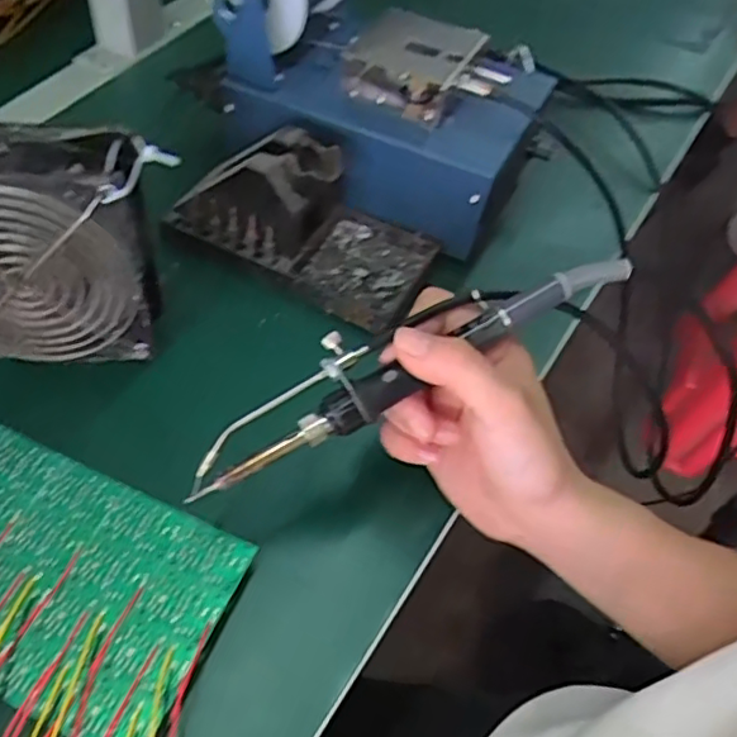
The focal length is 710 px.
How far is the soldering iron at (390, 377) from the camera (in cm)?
30.8
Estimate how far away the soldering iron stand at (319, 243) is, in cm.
41.6
